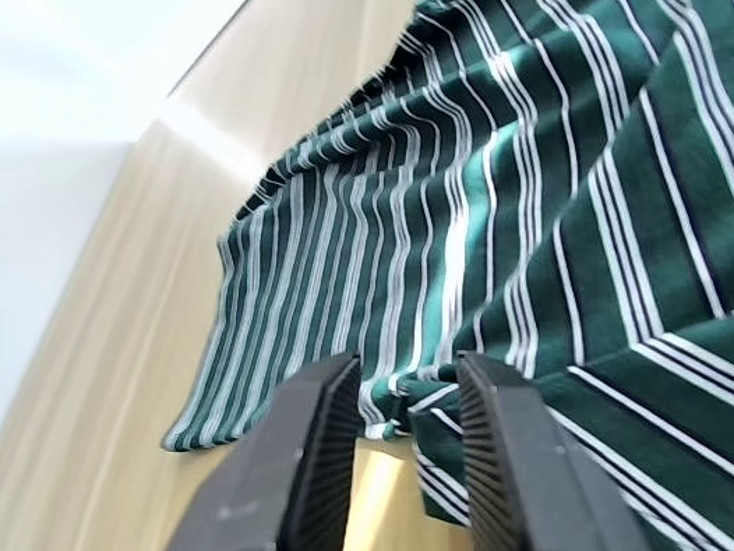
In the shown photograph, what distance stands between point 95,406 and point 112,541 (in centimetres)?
17.7

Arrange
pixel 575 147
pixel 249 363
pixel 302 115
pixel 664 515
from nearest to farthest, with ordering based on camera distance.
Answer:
pixel 664 515 < pixel 575 147 < pixel 249 363 < pixel 302 115

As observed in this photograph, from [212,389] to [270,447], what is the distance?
253 millimetres

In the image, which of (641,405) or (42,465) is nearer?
(641,405)

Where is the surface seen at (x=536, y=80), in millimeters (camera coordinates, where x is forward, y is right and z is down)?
(206, 81, -93)

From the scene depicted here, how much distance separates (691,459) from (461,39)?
258 millimetres

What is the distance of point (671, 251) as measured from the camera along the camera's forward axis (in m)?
0.133

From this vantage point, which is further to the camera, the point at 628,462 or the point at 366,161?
the point at 366,161

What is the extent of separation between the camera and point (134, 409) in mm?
365

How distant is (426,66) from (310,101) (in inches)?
6.18

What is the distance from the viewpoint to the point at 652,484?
107 mm

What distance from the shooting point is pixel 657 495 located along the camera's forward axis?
10.5 centimetres

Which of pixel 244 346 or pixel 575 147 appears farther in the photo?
pixel 244 346

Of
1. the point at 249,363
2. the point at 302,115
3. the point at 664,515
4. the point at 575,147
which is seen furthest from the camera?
the point at 302,115

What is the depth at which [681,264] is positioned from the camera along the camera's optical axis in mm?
130

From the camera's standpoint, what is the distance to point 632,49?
0.181 metres

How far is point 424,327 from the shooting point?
0.189 m

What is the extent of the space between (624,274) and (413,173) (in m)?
0.137

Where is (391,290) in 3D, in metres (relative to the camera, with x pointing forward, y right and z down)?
(0.216, 0.013, 0.008)

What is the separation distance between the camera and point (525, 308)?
15.3cm

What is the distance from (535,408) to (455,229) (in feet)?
0.479

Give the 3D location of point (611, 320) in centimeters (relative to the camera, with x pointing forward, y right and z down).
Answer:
(13.6, 8.3, 1.5)

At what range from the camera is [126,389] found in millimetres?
397
